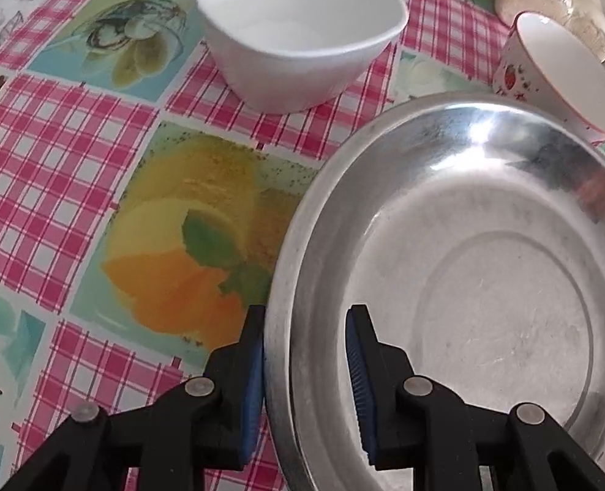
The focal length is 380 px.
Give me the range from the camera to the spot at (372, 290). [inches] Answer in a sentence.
The spot at (372, 290) appears at a camera distance of 6 in.
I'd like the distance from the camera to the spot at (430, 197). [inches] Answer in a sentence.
The camera sees the spot at (430, 197) at a depth of 7 in.
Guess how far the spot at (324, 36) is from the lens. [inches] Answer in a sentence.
Along the camera's viewing axis, the spot at (324, 36) is 9 in out.
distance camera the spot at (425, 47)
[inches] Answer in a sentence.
The photo places the spot at (425, 47) at a depth of 10 in.
